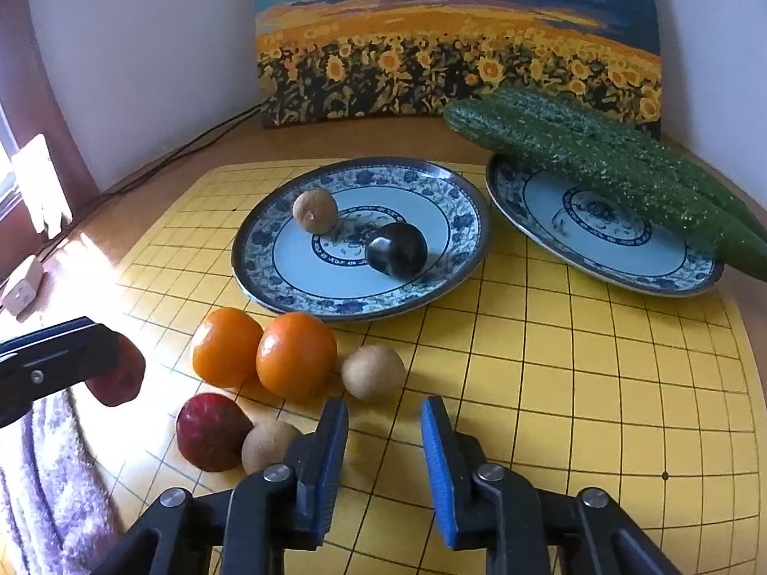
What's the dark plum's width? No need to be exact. about 1 inch
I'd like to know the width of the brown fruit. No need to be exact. about 1 inch
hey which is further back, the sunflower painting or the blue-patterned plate the sunflower painting
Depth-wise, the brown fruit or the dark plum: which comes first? the dark plum
